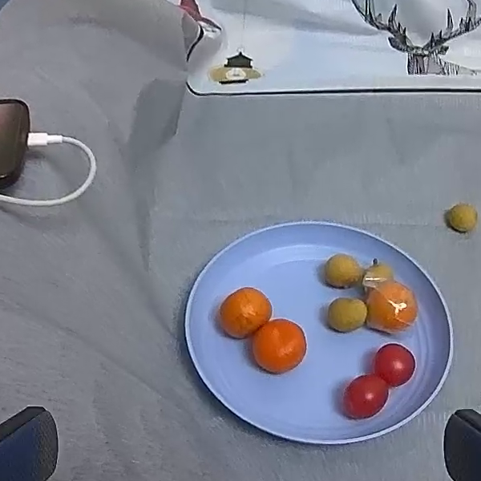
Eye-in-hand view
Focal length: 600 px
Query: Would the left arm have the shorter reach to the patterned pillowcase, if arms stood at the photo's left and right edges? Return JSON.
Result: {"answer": "no"}
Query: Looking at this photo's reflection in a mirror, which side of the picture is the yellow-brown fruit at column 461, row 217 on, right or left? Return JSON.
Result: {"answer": "left"}
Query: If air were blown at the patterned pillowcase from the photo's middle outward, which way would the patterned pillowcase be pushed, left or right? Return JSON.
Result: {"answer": "right"}
